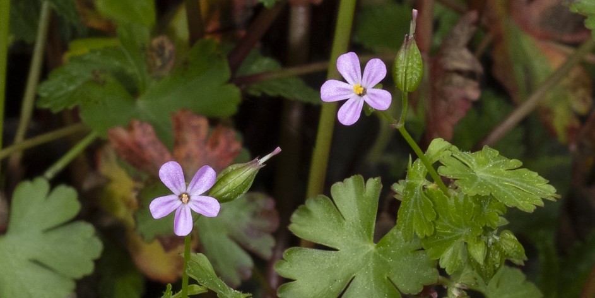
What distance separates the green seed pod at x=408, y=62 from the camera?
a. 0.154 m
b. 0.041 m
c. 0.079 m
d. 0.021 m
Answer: a.
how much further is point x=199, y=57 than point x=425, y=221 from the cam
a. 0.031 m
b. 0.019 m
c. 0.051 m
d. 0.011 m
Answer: c.
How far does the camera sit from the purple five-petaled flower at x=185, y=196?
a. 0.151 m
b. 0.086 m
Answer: a.
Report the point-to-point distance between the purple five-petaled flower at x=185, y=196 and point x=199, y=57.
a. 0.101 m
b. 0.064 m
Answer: b.
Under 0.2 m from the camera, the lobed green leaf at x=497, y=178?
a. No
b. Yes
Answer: b.
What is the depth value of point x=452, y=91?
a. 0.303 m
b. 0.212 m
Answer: b.
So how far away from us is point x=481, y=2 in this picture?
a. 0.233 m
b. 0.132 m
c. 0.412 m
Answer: a.
